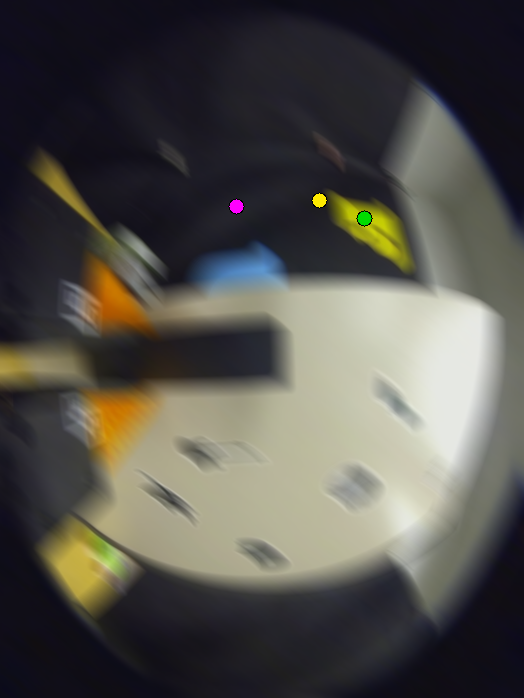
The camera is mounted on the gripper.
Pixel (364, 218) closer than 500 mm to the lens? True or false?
False
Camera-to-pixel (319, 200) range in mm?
Approximately 700 mm
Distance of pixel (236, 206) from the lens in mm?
Approximately 680 mm
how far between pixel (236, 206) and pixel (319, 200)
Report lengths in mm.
Approximately 327 mm
